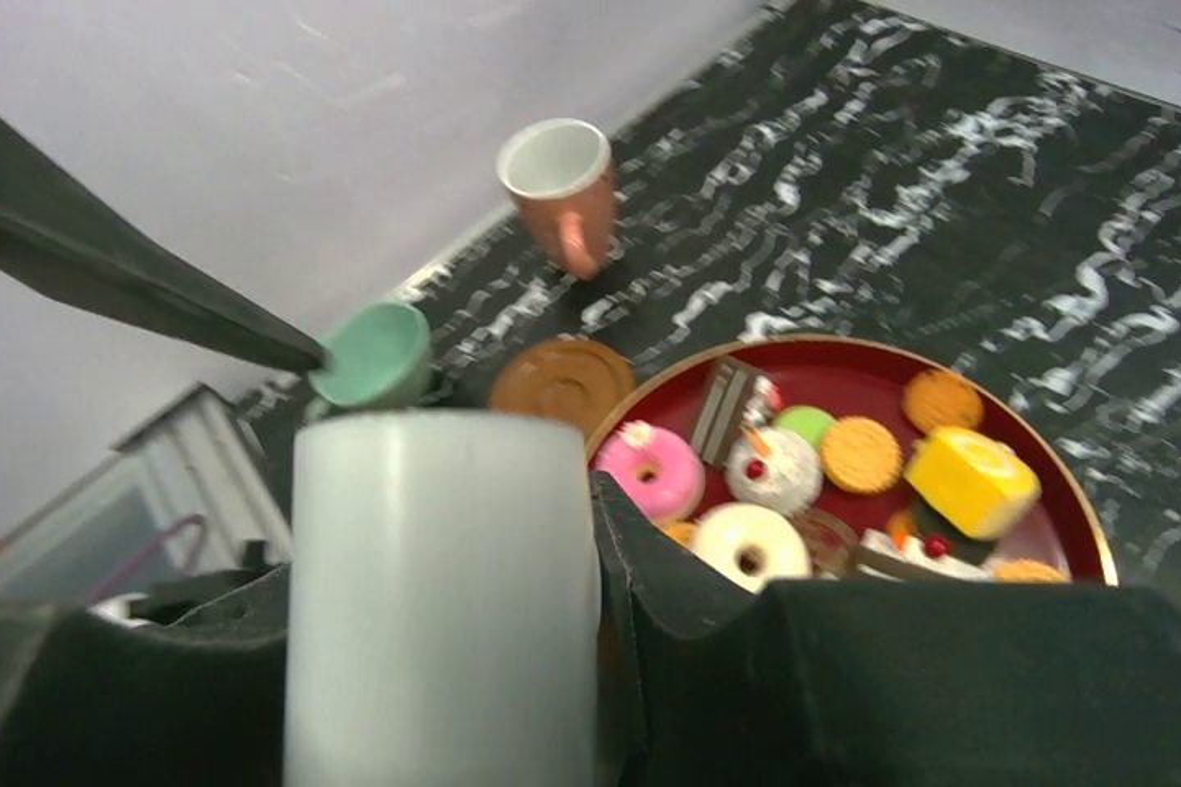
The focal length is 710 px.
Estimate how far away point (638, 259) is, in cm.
59.0
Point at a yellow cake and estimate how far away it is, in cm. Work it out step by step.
Location: (966, 474)
Opposite edges: (942, 515), (1002, 444)
Span in pixels = √((1002 - 942)² + (515 - 444)²) = 93 px
True span ≈ 5.3 cm
Depth = focal length × true span / span in pixels = 710 × 5.3 / 93 = 40.5 cm
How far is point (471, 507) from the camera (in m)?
0.068
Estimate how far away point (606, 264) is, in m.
0.596
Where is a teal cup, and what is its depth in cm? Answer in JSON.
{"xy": [373, 377], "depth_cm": 56.4}
